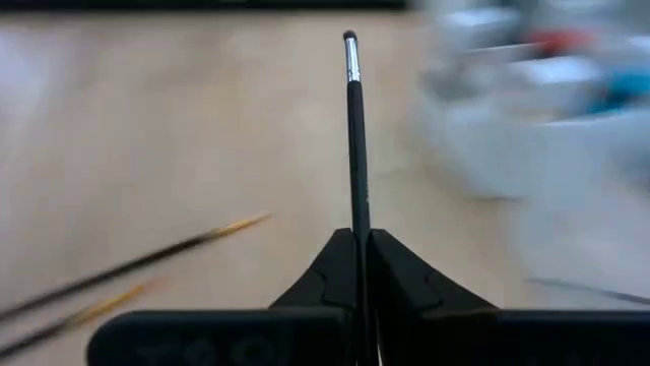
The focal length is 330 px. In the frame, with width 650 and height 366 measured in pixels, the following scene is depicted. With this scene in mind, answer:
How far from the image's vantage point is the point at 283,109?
0.302 meters

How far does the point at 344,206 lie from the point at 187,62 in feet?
0.769

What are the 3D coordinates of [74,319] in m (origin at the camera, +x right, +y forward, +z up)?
(-0.128, 0.166, -0.069)

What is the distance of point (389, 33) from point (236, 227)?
0.345m

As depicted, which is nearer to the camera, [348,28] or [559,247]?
[559,247]

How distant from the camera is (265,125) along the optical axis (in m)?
0.284

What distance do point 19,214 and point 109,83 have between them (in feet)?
0.482

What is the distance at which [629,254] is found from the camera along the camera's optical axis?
22.5 centimetres

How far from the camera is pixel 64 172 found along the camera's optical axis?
0.228 m

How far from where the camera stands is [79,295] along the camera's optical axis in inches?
6.86

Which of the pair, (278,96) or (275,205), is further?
(278,96)

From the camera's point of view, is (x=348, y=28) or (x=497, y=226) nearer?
(x=497, y=226)

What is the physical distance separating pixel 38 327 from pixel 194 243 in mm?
81

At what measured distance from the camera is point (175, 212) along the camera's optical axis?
8.50 inches

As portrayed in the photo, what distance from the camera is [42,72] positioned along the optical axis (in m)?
0.300

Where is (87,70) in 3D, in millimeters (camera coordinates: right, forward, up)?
(-227, 311, 108)

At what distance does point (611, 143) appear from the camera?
0.233 metres

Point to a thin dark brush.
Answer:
(354, 132)
